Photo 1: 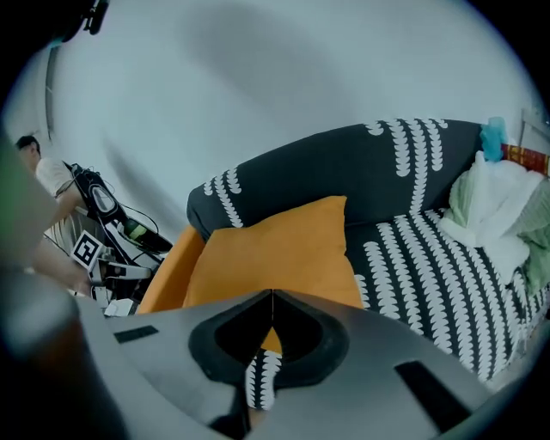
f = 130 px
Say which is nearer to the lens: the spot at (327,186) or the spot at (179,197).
In the depth comparison of the spot at (327,186) and the spot at (179,197), the closer one is the spot at (327,186).
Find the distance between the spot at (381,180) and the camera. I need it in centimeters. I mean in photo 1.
Measured from the camera, the spot at (381,180) is 28.9 centimetres away.
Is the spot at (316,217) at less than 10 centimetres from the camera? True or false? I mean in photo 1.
False
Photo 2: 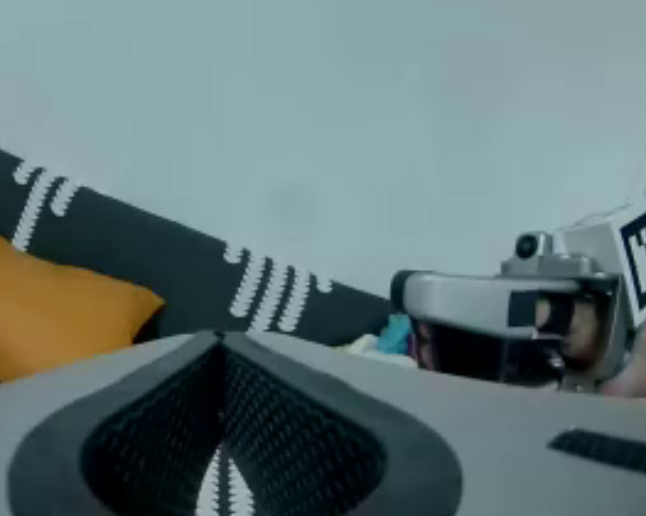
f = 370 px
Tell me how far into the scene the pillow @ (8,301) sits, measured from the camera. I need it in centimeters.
The image puts the pillow @ (8,301) at a depth of 52.1 centimetres.
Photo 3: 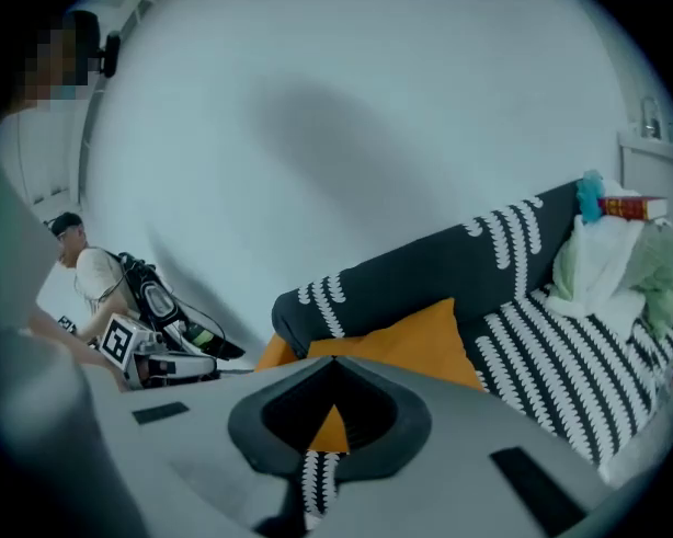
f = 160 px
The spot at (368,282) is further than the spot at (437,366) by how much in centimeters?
The distance from the camera to the spot at (368,282) exceeds that to the spot at (437,366) by 23.4 centimetres.
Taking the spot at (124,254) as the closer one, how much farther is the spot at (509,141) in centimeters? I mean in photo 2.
From the viewpoint, the spot at (509,141) is farther than the spot at (124,254) by approximately 25.0 centimetres.
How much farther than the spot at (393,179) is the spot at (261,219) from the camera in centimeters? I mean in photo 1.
The extra depth of the spot at (261,219) over the spot at (393,179) is 18.5 centimetres.
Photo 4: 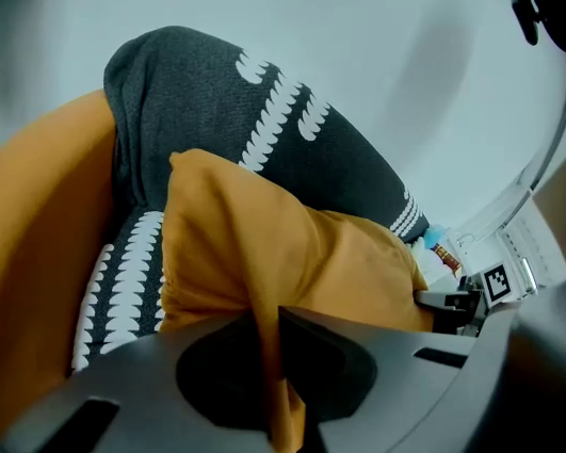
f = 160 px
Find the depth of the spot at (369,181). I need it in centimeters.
From where the picture was taken, the spot at (369,181) is about 37.9 centimetres away.
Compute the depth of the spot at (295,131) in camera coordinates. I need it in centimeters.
In this image, the depth of the spot at (295,131) is roughly 25.1 centimetres.
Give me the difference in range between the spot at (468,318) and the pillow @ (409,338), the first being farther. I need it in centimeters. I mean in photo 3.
The spot at (468,318) is farther from the camera than the pillow @ (409,338) by 9.0 centimetres.
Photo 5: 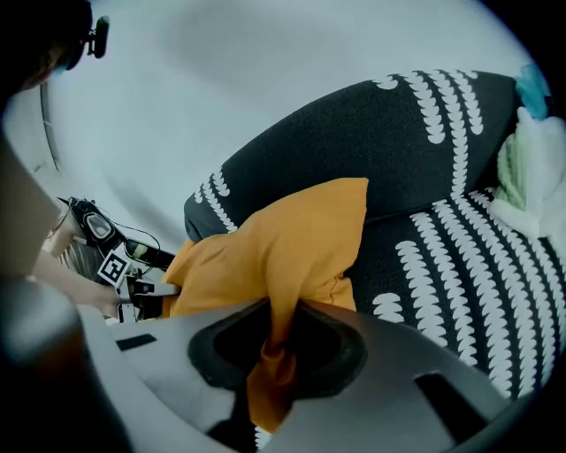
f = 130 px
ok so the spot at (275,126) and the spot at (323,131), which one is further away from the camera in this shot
From the camera's viewpoint, the farther of the spot at (275,126) and the spot at (323,131) is the spot at (275,126).
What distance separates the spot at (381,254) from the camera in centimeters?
Seen from the camera, the spot at (381,254) lies at a depth of 23.0 centimetres.
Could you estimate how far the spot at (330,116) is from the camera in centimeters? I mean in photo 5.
Seen from the camera, the spot at (330,116) lies at a depth of 20.1 centimetres.
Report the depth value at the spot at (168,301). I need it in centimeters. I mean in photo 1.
The range from the camera to the spot at (168,301) is 36.0 centimetres.
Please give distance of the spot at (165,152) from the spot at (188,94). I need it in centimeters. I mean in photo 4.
distance from the spot at (165,152) to the spot at (188,94) is roughly 9.1 centimetres
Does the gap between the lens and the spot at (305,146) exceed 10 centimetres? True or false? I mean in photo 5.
True
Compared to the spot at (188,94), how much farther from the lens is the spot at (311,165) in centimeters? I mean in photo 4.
Along the optical axis, the spot at (311,165) lies beyond the spot at (188,94) by 13.8 centimetres.
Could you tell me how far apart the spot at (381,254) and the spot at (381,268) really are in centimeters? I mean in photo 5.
Taking depth into account, the spot at (381,254) and the spot at (381,268) are 3.1 centimetres apart.
